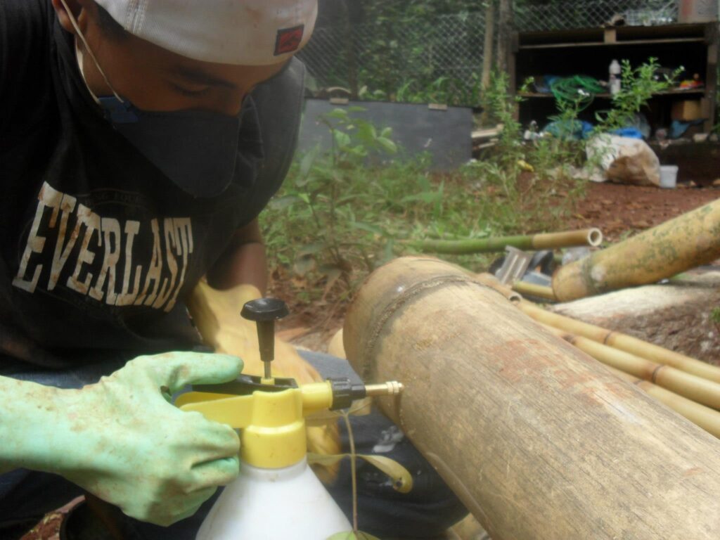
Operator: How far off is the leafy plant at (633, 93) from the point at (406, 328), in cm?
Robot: 256.0cm
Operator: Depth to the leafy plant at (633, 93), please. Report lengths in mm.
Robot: 4748mm
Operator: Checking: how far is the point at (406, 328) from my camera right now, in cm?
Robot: 262.4cm
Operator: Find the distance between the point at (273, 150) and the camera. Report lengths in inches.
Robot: 111.4in
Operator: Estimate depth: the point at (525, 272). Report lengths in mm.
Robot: 3995mm
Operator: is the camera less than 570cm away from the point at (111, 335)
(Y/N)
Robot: Y
